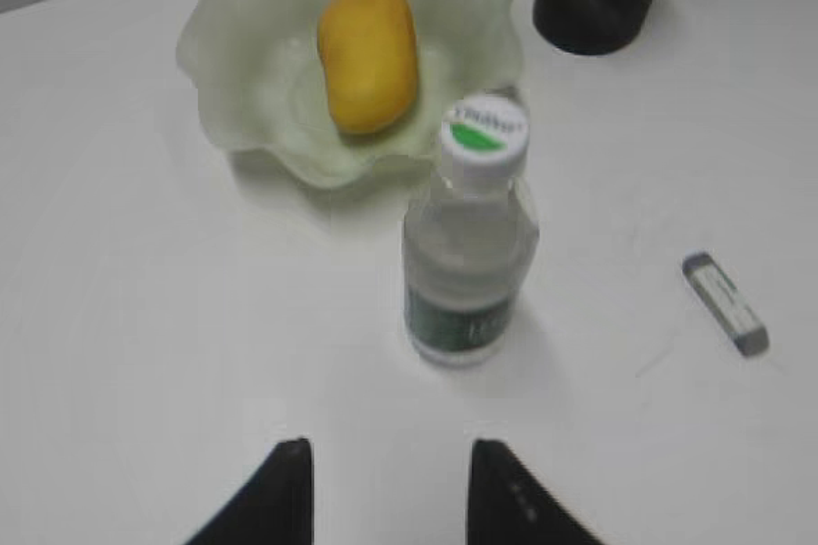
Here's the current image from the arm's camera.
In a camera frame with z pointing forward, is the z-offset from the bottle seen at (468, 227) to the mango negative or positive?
Positive.
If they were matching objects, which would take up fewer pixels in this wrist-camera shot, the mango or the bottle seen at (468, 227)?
The mango.
